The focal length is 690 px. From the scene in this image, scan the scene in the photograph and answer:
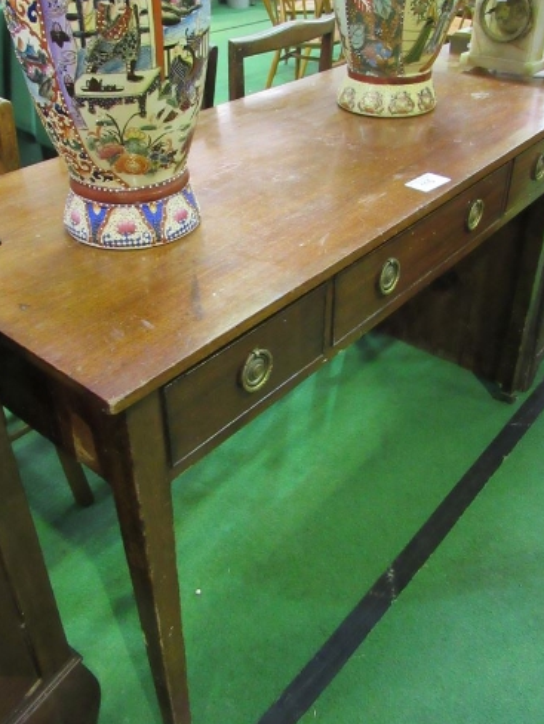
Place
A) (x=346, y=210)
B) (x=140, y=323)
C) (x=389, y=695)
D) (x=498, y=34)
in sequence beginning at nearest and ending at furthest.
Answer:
(x=140, y=323)
(x=346, y=210)
(x=389, y=695)
(x=498, y=34)

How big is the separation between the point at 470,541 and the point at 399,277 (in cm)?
61

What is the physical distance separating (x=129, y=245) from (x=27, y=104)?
5.53 ft

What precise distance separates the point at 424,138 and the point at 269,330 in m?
0.51

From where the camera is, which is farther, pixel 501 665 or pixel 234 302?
pixel 501 665

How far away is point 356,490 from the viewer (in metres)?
1.34

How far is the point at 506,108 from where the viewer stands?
1.14m

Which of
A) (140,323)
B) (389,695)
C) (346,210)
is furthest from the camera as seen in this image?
(389,695)

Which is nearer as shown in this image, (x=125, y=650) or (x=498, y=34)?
(x=125, y=650)

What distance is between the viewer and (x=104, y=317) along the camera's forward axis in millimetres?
621

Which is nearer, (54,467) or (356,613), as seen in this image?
(356,613)

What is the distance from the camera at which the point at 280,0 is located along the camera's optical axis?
3.22 m

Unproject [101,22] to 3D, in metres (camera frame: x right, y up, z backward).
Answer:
(-0.14, 0.28, -0.55)

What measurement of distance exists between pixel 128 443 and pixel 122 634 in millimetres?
643

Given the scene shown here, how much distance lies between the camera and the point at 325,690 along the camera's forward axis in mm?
1032

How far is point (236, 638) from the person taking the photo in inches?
43.1

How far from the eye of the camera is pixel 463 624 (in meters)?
1.12

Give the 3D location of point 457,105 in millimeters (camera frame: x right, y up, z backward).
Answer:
(314, 435, -1151)

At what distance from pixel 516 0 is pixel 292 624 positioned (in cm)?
118

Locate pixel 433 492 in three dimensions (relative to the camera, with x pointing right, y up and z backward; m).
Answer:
(0.31, -0.25, -1.34)

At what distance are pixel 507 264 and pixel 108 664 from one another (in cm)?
105

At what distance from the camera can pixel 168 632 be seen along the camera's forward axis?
754 mm

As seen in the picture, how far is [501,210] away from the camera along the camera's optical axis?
104cm
